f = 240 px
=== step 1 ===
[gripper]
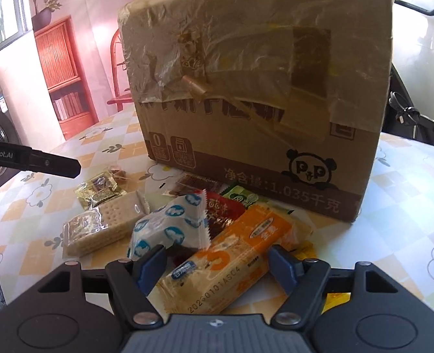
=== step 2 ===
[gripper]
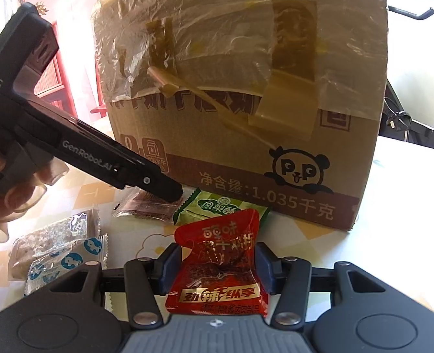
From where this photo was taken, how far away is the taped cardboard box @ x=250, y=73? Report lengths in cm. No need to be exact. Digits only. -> 15
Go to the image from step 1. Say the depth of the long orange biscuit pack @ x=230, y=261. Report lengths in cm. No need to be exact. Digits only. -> 16
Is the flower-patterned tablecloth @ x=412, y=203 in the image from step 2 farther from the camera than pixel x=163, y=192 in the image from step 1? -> no
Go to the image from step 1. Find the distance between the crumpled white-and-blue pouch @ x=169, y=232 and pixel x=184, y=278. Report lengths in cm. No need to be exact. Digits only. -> 4
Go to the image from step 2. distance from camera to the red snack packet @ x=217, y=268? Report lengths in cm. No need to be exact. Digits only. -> 13
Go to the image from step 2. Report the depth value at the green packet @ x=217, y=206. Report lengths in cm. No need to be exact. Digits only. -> 20
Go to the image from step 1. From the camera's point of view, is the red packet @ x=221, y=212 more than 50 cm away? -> no
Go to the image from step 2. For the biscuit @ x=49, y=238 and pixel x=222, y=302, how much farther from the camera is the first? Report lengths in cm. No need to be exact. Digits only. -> 6
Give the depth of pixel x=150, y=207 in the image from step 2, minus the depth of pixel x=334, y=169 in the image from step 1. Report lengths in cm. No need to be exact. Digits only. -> 4
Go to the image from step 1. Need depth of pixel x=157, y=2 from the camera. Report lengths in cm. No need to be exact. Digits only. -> 19
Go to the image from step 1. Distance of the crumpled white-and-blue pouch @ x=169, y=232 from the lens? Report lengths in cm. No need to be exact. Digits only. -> 17
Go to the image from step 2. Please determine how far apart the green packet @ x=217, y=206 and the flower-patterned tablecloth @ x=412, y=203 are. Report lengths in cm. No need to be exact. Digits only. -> 21
